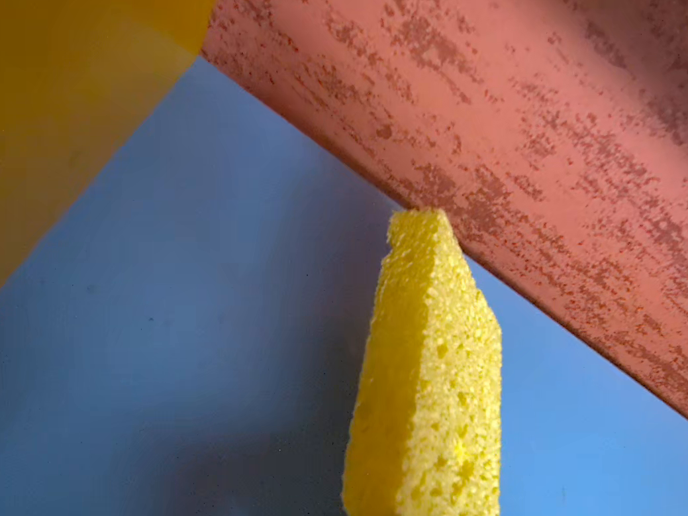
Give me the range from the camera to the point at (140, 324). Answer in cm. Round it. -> 13
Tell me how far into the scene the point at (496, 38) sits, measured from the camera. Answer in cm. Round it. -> 22
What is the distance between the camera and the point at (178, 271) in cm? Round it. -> 14
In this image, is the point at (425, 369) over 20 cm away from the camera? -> No
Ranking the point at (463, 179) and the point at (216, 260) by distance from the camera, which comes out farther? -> point at (463, 179)
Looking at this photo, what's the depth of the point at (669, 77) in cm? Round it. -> 20
